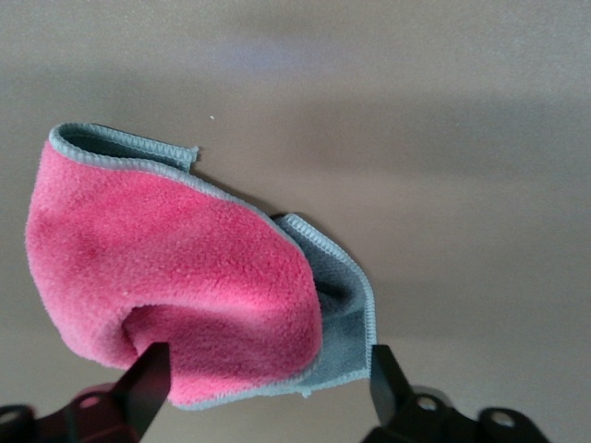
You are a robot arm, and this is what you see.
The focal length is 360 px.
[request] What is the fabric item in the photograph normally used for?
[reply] Wiping and cleaning surfaces
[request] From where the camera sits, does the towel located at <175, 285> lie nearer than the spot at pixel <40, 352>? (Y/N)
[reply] Y
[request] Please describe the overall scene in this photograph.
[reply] A crumpled cloth, pink on one side and blue-grey on the other, lies on a plain grey surface. Two black gripper fingers are visible at the bottom edge of the view. The rest of the surface is largely empty.
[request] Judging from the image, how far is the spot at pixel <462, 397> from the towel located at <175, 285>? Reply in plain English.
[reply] A straight line from the spot at pixel <462, 397> to the towel located at <175, 285> would be 0.187 meters long.
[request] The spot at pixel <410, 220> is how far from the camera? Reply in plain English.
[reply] The picture puts the spot at pixel <410, 220> at a depth of 0.172 meters.
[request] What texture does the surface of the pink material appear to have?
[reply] The pink material appears to have a soft, fuzzy texture.
